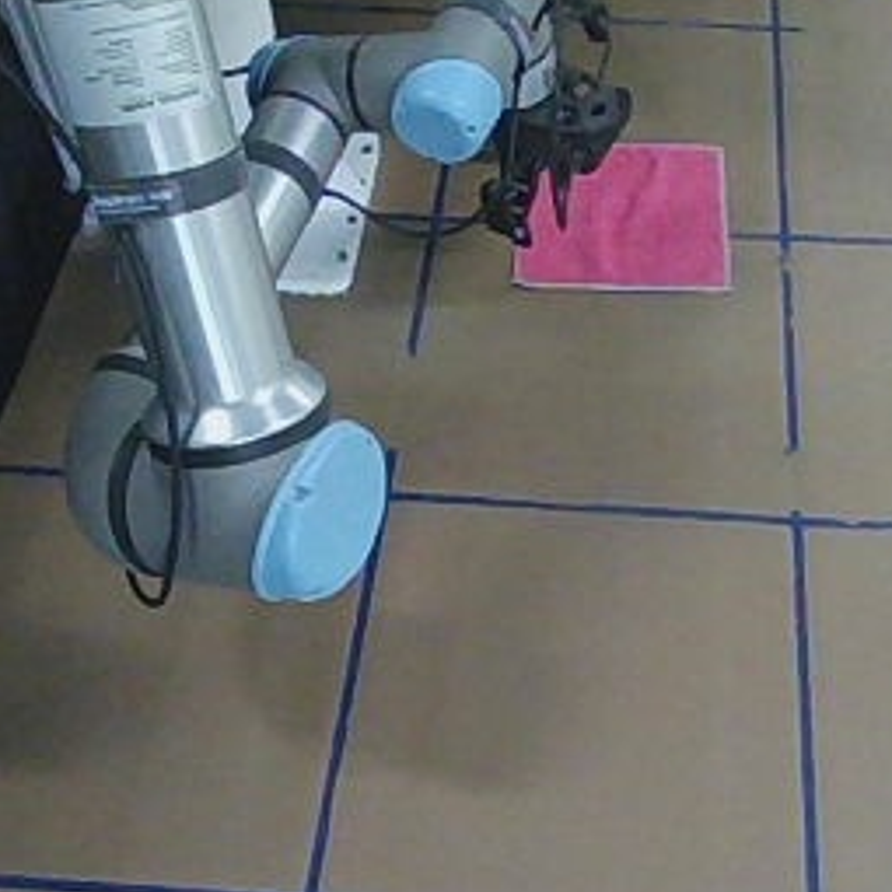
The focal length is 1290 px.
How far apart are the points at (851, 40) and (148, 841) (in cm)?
132.3
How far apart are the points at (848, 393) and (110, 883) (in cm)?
84.0
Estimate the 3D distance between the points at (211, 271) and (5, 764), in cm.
57.1
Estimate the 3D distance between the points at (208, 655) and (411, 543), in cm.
21.2
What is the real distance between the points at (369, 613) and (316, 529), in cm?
40.2
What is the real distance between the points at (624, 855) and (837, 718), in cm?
22.5
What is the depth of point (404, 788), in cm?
108.3
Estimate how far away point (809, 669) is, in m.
1.146
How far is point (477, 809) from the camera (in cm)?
106.9
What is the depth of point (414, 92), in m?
0.971
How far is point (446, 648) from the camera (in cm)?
115.6
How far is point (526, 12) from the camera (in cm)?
101.7
